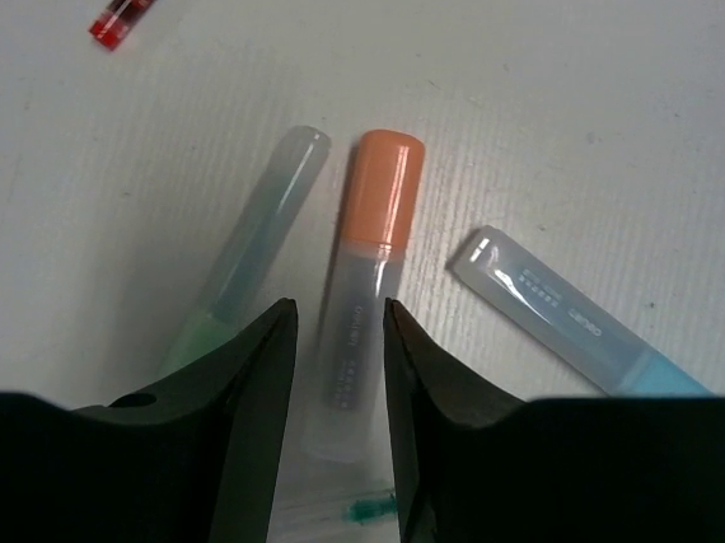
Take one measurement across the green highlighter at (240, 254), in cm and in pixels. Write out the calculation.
Real span ≈ 1.9 cm
Edges: (224, 246), (269, 269)
Span in pixels = √((269 - 224)² + (269 - 246)²) = 51 px
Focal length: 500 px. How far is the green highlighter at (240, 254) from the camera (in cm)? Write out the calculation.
Distance from the camera = focal length × real span / span in pixels = 500 × 1.9 / 51 = 18.6 cm
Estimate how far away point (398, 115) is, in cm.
19.1
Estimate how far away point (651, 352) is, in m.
0.18
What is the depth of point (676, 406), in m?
0.03
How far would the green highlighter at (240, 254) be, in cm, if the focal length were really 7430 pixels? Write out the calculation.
Distance from the camera = focal length × real span / span in pixels = 7430 × 1.9 / 51 = 276.8 cm
